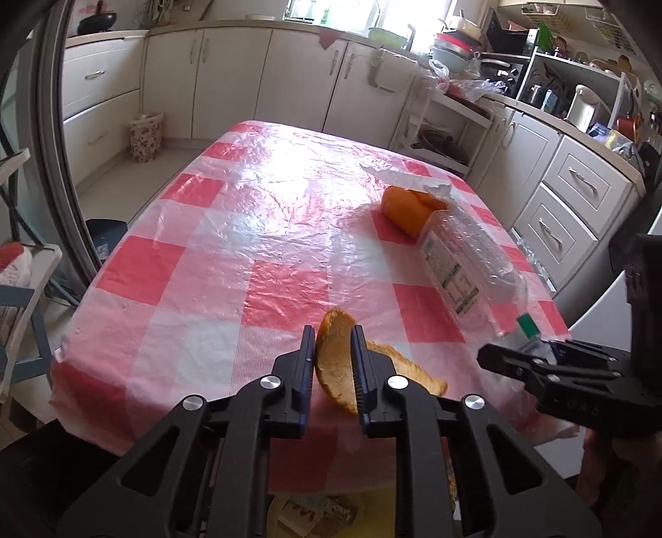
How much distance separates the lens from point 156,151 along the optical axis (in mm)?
1057

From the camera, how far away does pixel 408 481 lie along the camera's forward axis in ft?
0.130

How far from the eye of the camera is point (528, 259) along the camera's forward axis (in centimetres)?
67.8

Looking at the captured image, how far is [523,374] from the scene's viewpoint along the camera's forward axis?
0.359 ft

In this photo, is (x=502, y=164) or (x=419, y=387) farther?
(x=502, y=164)

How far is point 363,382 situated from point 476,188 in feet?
4.102

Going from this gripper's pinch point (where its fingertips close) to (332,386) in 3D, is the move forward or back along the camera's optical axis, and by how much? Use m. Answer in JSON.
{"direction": "back", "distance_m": 0.027}

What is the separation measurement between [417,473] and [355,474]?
0.084 m

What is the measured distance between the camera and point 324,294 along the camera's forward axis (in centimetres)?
17.3

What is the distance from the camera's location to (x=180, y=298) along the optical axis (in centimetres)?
13.7

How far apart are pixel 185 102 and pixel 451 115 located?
1.420 m

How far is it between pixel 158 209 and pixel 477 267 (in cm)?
26.7

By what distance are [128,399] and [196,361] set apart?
45 millimetres

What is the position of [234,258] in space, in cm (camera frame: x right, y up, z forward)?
(-6.8, 0.8, 17.4)

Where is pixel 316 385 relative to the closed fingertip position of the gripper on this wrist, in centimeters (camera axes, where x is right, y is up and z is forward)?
(-0.7, -2.6, -0.8)

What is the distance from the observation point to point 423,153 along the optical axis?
3.321 ft

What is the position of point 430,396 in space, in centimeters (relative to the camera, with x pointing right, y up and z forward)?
(3.2, -4.0, 6.9)

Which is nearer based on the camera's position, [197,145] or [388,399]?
[388,399]

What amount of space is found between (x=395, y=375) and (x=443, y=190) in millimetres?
183

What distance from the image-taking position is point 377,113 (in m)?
1.098

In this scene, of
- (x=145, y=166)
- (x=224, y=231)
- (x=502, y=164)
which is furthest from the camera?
(x=145, y=166)

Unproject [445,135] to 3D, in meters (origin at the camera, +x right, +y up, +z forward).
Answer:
(0.586, 0.671, 1.064)

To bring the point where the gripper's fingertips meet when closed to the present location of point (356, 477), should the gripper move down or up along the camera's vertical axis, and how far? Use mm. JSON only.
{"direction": "down", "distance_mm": 73}

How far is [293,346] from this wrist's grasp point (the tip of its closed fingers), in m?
0.023

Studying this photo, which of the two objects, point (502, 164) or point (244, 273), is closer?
point (244, 273)

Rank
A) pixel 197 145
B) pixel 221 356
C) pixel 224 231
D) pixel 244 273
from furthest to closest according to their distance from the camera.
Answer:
1. pixel 197 145
2. pixel 224 231
3. pixel 244 273
4. pixel 221 356

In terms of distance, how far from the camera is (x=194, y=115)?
3.475 ft
